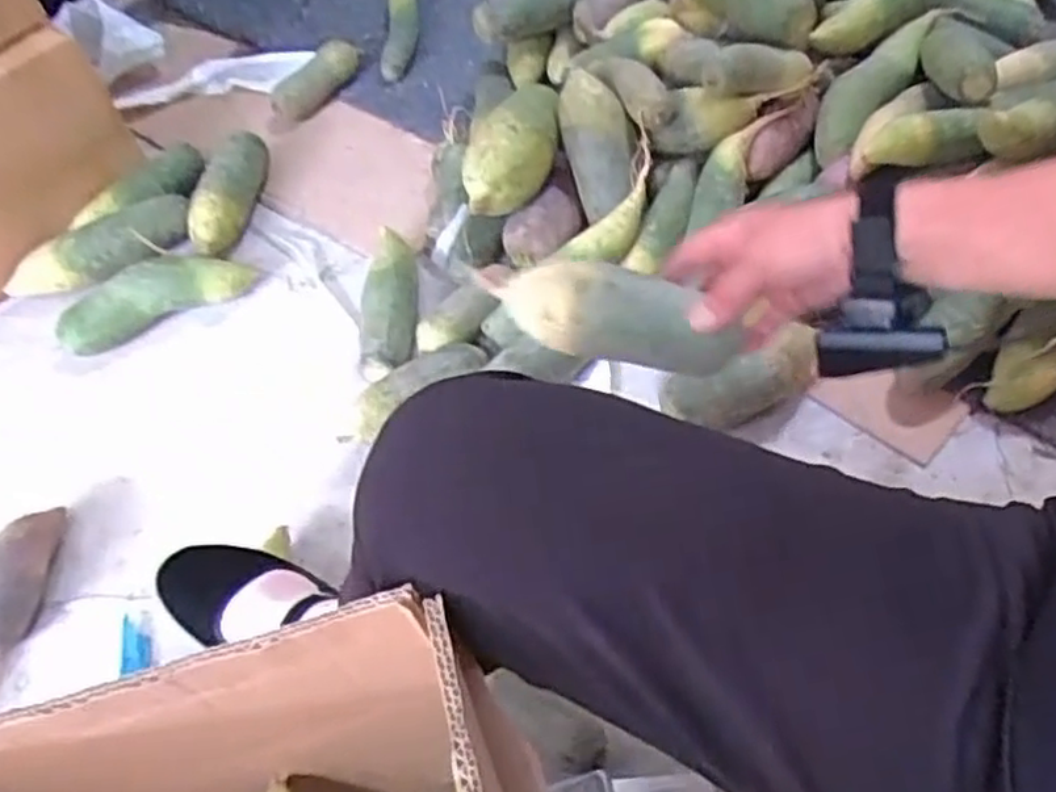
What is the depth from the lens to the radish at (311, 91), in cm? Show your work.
Edges: (272, 122), (358, 48)
Real span parallel to the image plane ≈ 15.0 cm
Apparent span = √((358 − 272)² + (122 − 48)²) = 113 px
Focal length ≈ 880 px
Distance = focal length × real span ÷ apparent span = 880 × 15.0 ÷ 113 = 116.8 cm
